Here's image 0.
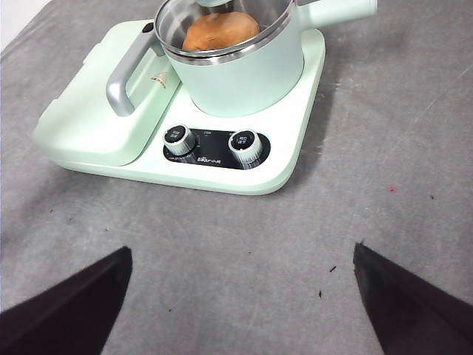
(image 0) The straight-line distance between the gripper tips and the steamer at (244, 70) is 0.260 m.
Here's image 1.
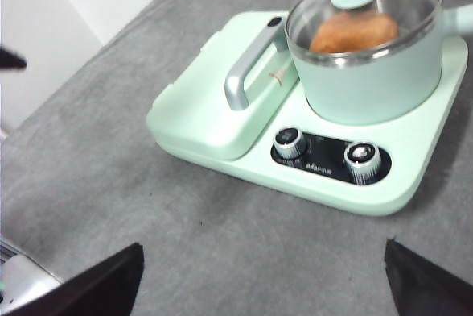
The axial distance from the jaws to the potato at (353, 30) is 0.280 m.
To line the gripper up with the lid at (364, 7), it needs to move 0.098 m right.
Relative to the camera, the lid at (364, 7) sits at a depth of 0.358 m.
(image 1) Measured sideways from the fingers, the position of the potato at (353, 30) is 0.088 m right.
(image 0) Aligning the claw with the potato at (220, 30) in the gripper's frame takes 0.024 m left and 0.088 m up.
